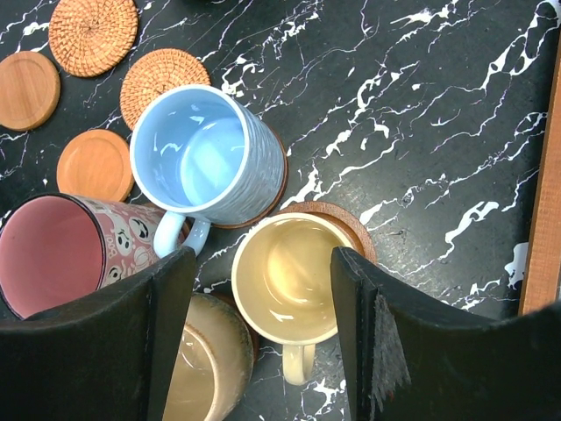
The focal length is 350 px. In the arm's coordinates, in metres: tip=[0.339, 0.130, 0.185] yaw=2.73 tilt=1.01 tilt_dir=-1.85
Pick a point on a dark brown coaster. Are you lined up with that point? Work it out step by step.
Dark brown coaster: pixel (342, 218)
Spot straight below the gripper: (303, 253)
Offset right in the image ≈ 0.033 m
Offset up in the image ≈ 0.029 m
Image right, in the arm's axes = (cos(yaw), sin(yaw)) = (cos(2.73), sin(2.73)) = (-0.916, 0.400)
Image up, in the arm's axes = (-sin(yaw), cos(yaw)) = (-0.400, -0.916)
Move = offset right × image right + offset up × image up = 0.033 × (-0.916, 0.400) + 0.029 × (-0.400, -0.916) = (-0.042, -0.013) m
Target = tip + move = (0.339, 0.130) + (-0.042, -0.013) = (0.297, 0.117) m
Length of the move = √((-0.042)² + (-0.013)²) = 0.044 m
Lined up (within 0.02 m)? 0.044 ≥ 0.02, so no
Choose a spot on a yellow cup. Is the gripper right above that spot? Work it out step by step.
Yellow cup: pixel (281, 278)
Spot straight below the gripper: (303, 253)
Offset right in the image ≈ -0.019 m
Offset up in the image ≈ -0.021 m
Image right, in the arm's axes = (cos(yaw), sin(yaw)) = (cos(2.73), sin(2.73)) = (-0.916, 0.400)
Image up, in the arm's axes = (-sin(yaw), cos(yaw)) = (-0.400, -0.916)
Move = offset right × image right + offset up × image up = -0.019 × (-0.916, 0.400) + (-0.021) × (-0.400, -0.916) = (0.026, 0.012) m
Target = tip + move = (0.339, 0.130) + (0.026, 0.012) = (0.365, 0.142) m
Length of the move = √(0.026² + 0.012²) = 0.029 m
Lined up (within 0.02 m)? 0.029 ≥ 0.02, so no
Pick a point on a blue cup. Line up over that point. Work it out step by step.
Blue cup: pixel (207, 161)
Spot straight below the gripper: (303, 253)
Offset right in the image ≈ -0.088 m
Offset up in the image ≈ 0.084 m
Image right, in the arm's axes = (cos(yaw), sin(yaw)) = (cos(2.73), sin(2.73)) = (-0.916, 0.400)
Image up, in the arm's axes = (-sin(yaw), cos(yaw)) = (-0.400, -0.916)
Move = offset right × image right + offset up × image up = -0.088 × (-0.916, 0.400) + 0.084 × (-0.400, -0.916) = (0.047, -0.112) m
Target = tip + move = (0.339, 0.130) + (0.047, -0.112) = (0.386, 0.018) m
Length of the move = √(0.047² + (-0.112)²) = 0.121 m
Already lined up (within 0.02 m)? 0.121 ≥ 0.02, so no
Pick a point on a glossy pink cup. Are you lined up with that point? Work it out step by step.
Glossy pink cup: pixel (67, 246)
Spot straight below the gripper: (303, 253)
Offset right in the image ≈ -0.175 m
Offset up in the image ≈ 0.006 m
Image right, in the arm's axes = (cos(yaw), sin(yaw)) = (cos(2.73), sin(2.73)) = (-0.916, 0.400)
Image up, in the arm's axes = (-sin(yaw), cos(yaw)) = (-0.400, -0.916)
Move = offset right × image right + offset up × image up = -0.175 × (-0.916, 0.400) + 0.006 × (-0.400, -0.916) = (0.158, -0.075) m
Target = tip + move = (0.339, 0.130) + (0.158, -0.075) = (0.497, 0.055) m
Length of the move = √(0.158² + (-0.075)²) = 0.175 m
Lined up (within 0.02 m)? 0.175 ≥ 0.02, so no
